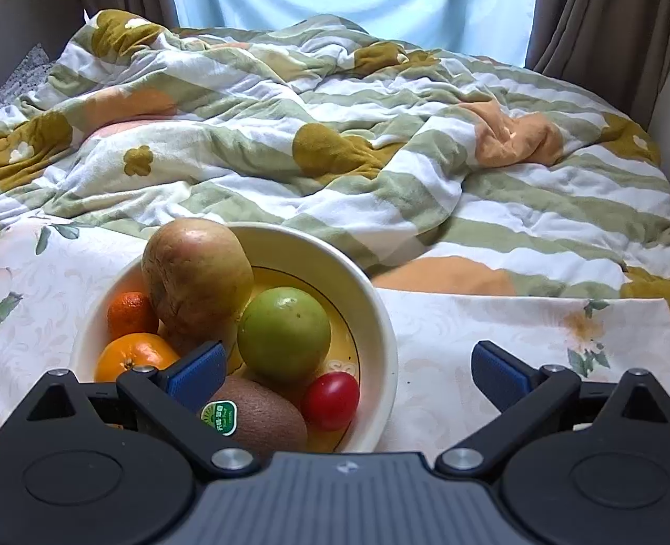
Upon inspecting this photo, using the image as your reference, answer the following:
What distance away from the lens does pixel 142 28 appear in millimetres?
771

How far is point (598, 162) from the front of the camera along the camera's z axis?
62.7 cm

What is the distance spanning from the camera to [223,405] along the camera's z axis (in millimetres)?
173

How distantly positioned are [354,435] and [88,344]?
0.170 metres

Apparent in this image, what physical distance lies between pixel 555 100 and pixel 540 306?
0.788m

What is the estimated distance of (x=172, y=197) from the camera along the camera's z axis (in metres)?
0.602

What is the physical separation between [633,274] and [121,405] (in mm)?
608

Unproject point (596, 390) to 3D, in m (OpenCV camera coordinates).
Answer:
(0.064, 0.030, 0.078)

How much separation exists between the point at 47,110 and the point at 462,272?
3.485 ft

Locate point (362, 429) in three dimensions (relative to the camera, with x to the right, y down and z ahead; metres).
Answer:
(0.013, 0.078, 0.184)

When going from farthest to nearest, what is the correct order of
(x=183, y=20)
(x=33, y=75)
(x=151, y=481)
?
(x=183, y=20), (x=33, y=75), (x=151, y=481)

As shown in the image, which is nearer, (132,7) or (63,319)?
(63,319)

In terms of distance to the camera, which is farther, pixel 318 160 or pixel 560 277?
pixel 318 160

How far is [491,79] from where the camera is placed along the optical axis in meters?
0.831

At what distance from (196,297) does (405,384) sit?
0.129 meters

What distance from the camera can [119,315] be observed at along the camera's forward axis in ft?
0.720

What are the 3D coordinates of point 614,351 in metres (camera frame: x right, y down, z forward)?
(0.200, 0.060, 0.226)

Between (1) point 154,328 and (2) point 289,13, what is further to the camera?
(2) point 289,13

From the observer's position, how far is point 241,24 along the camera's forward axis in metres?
1.237

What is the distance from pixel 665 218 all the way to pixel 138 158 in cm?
96.3

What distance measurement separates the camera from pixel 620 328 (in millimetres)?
232

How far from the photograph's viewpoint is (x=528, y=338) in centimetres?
24.4

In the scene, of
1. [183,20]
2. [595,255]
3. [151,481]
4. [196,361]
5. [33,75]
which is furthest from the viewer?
[183,20]
